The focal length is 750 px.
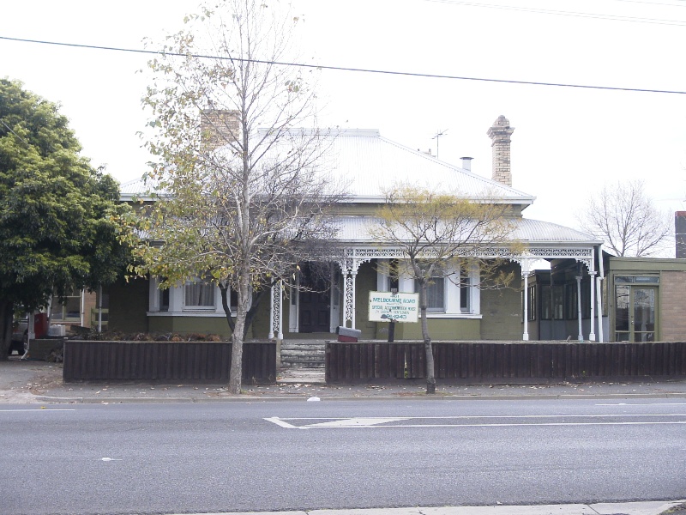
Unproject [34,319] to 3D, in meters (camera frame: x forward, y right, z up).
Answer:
(27.77, -11.45, -2.31)

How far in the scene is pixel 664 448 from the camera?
9516mm

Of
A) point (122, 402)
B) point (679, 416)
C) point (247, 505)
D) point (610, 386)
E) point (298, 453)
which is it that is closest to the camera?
point (247, 505)

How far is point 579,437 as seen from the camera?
10.3 meters

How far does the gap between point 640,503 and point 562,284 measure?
72.0ft

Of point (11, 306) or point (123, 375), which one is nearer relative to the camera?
point (123, 375)

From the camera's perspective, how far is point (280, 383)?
18203 millimetres

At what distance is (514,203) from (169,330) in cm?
1200

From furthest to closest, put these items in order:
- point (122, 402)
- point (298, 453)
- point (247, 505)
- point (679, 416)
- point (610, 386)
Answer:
point (610, 386), point (122, 402), point (679, 416), point (298, 453), point (247, 505)

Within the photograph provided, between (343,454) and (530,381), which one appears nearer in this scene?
(343,454)

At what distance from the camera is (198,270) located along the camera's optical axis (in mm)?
16406

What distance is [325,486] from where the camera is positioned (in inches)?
290

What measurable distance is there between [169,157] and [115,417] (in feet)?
19.4

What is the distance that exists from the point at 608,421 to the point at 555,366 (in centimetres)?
679

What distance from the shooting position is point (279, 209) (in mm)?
17516

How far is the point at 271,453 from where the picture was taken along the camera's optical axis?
8844 mm

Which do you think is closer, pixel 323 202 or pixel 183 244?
pixel 183 244

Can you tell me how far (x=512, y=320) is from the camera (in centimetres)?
2442

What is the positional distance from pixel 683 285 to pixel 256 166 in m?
14.0

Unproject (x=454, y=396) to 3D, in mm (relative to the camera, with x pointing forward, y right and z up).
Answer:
(16672, 2476, -3107)

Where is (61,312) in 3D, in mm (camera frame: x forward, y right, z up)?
(36062, -13586, -2668)

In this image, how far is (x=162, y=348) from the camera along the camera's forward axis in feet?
57.3

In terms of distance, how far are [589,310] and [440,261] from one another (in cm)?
867
